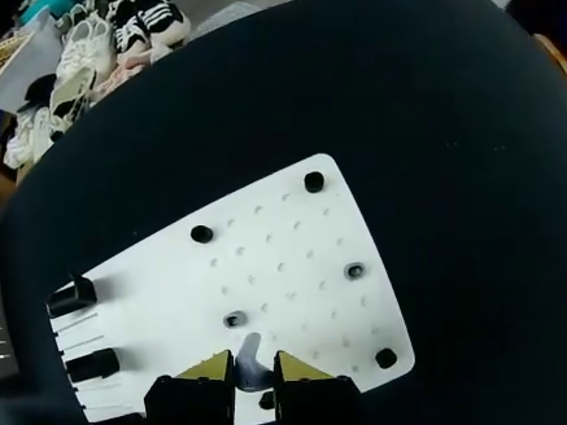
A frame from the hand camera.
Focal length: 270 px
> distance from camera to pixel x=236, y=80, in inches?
8.5 in
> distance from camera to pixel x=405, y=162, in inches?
7.2 in
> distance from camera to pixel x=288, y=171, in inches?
7.2 in
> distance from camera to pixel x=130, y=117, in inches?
8.9 in
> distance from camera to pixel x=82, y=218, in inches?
8.3 in
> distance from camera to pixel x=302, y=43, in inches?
8.5 in
